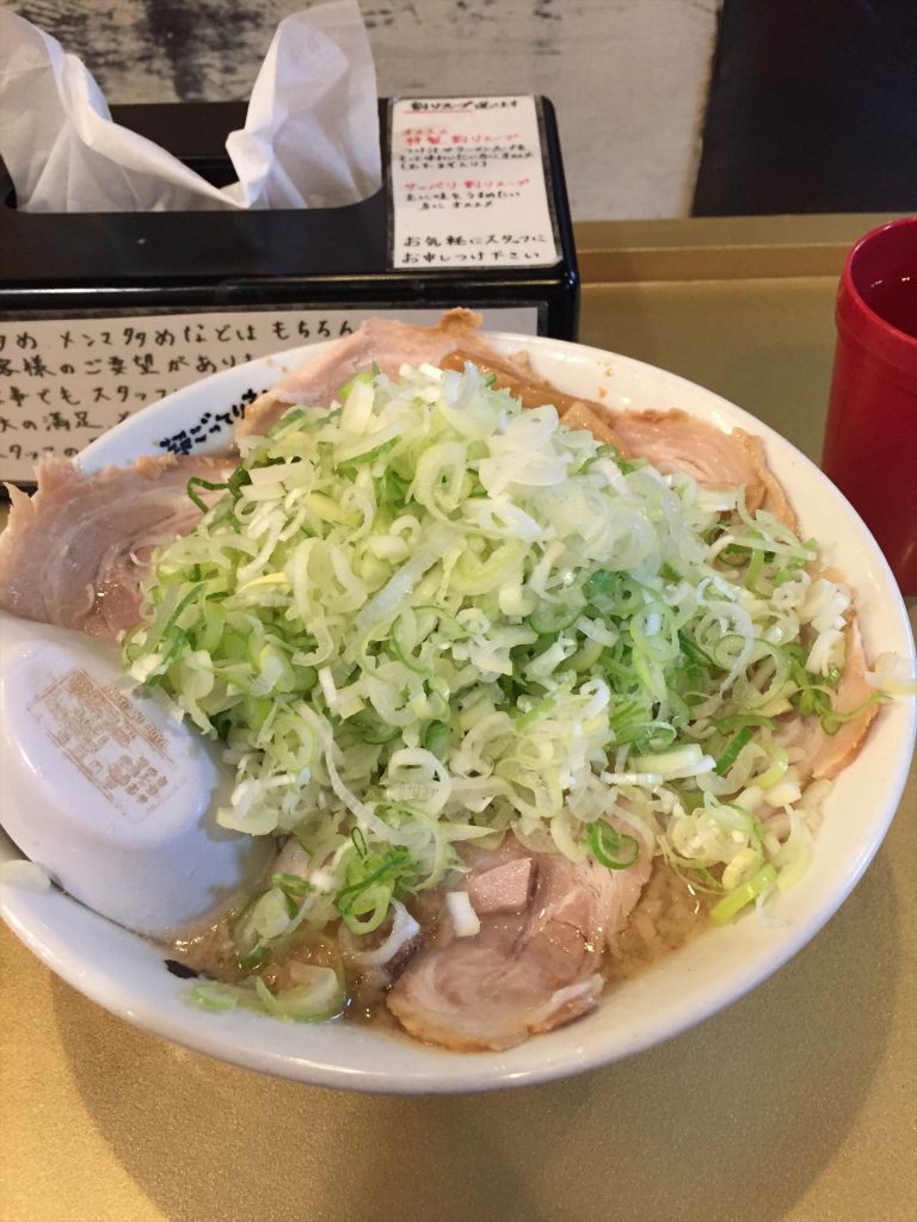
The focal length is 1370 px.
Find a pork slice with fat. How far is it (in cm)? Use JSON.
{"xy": [368, 353], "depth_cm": 41.5}
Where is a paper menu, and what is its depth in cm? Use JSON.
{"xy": [468, 185], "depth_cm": 46.8}
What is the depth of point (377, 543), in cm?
34.2
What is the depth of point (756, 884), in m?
0.32
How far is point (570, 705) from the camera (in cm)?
33.8
